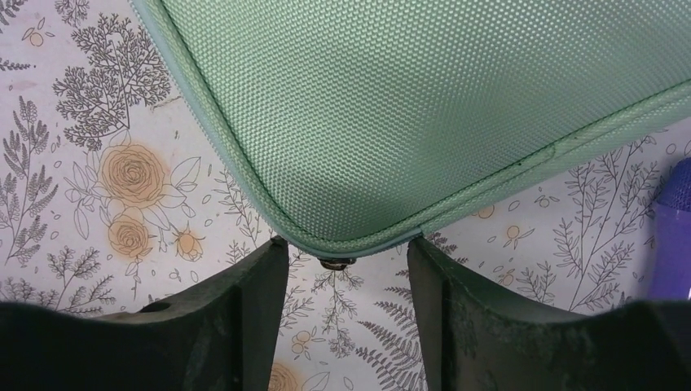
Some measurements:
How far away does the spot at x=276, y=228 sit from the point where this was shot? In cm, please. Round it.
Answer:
The camera is 13 cm from the spot at x=276, y=228.
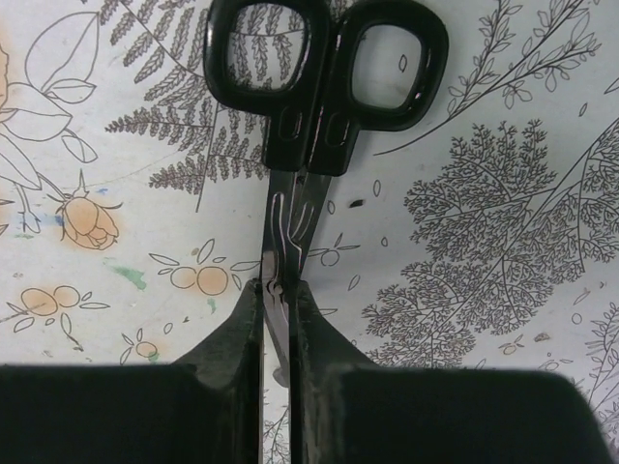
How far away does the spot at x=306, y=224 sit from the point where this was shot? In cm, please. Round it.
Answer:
The camera is 14 cm from the spot at x=306, y=224.
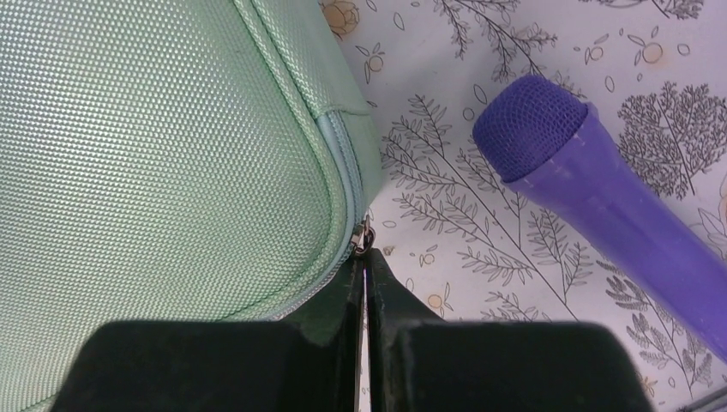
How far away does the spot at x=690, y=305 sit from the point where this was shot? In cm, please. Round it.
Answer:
The camera is 17 cm from the spot at x=690, y=305.
